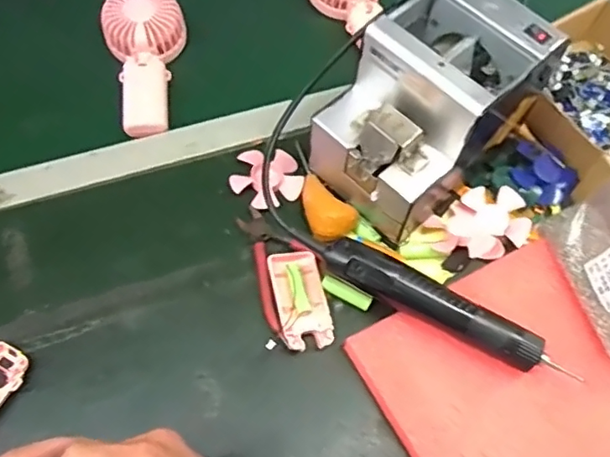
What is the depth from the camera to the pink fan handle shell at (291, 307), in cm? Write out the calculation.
Edges: (284, 253), (302, 351)
Real size across the view ≈ 9.3 cm
Apparent size = sqrt((302 - 284)^2 + (351 - 253)^2) = 100 px
Focal length ≈ 550 px
Distance from the camera = focal length * real size / apparent size = 550 * 9.3 / 100 = 51.1 cm
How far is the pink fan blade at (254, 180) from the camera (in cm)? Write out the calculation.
Edges: (228, 179), (303, 179)
Real size across the view ≈ 7.8 cm
Apparent size = 303 - 228 = 75 px
Distance from the camera = focal length * real size / apparent size = 550 * 7.8 / 75 = 57.2 cm
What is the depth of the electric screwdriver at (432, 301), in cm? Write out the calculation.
Edges: (316, 244), (583, 381)
Real size across the view ≈ 26.4 cm
Apparent size = sqrt((583 - 316)^2 + (381 - 244)^2) = 300 px
Distance from the camera = focal length * real size / apparent size = 550 * 26.4 / 300 = 48.4 cm
